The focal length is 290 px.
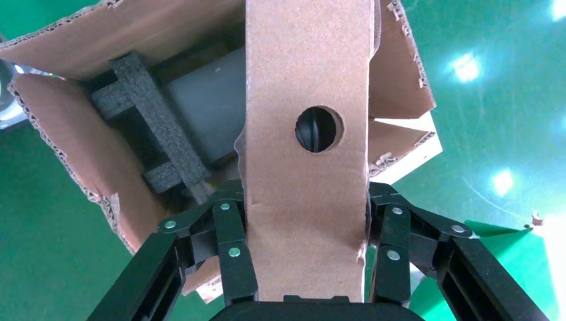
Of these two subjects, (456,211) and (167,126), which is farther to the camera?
(456,211)

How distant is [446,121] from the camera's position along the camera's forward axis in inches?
26.88

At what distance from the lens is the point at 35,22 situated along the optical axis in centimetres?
45.7

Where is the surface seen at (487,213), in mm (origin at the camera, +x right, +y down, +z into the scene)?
(542, 133, 771)

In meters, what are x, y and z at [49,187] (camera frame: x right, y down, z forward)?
(-0.427, 0.043, 0.522)

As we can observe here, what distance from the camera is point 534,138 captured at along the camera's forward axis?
2.479 ft

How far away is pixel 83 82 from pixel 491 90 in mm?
845

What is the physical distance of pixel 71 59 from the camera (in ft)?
1.12

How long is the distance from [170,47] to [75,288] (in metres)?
0.50

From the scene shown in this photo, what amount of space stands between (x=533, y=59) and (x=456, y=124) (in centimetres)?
25.5

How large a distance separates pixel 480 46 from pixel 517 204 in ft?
1.45

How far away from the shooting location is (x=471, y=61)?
66.6cm

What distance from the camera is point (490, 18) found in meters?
0.66

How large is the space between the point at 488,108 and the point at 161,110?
73.3 centimetres

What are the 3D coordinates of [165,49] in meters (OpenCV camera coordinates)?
(-0.197, -0.189, 0.479)

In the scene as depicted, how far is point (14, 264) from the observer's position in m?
0.53

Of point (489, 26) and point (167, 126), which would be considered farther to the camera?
point (489, 26)

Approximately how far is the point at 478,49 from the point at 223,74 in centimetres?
58.2

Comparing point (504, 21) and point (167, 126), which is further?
point (504, 21)

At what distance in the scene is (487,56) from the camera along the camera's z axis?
0.67 metres

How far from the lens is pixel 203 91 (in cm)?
54.4
